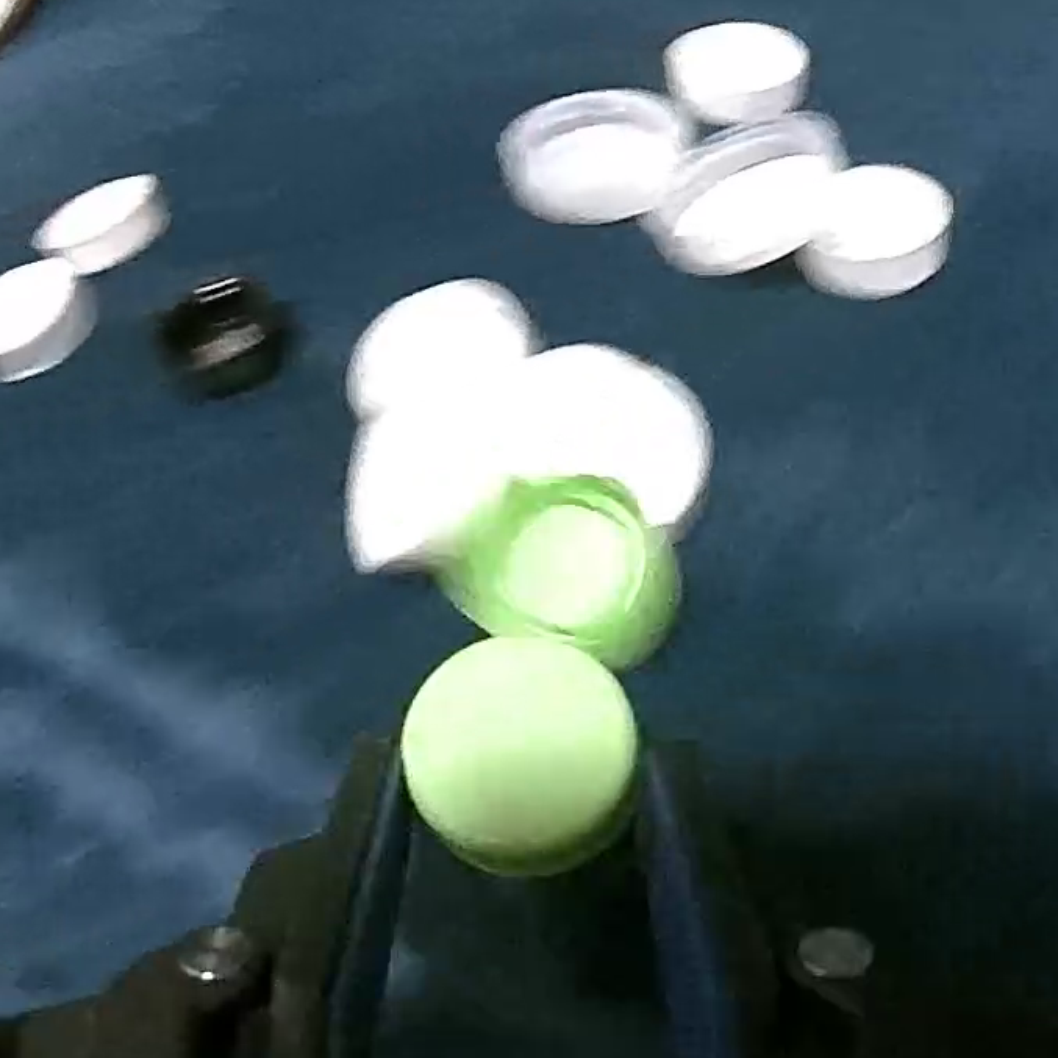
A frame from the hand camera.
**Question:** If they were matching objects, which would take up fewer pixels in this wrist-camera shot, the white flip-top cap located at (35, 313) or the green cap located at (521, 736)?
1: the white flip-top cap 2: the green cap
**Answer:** 1

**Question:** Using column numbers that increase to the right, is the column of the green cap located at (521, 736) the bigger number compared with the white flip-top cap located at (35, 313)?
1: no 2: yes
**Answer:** 2

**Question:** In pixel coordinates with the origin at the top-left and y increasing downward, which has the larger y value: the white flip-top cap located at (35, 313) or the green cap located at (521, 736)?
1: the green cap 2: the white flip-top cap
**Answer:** 1

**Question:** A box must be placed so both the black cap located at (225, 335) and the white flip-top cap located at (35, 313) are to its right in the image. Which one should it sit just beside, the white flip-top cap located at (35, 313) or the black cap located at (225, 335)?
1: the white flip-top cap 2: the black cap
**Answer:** 1

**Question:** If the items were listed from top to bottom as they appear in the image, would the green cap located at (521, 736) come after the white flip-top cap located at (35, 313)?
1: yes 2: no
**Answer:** 1

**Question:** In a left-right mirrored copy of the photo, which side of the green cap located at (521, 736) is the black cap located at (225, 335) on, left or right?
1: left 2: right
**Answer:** 2

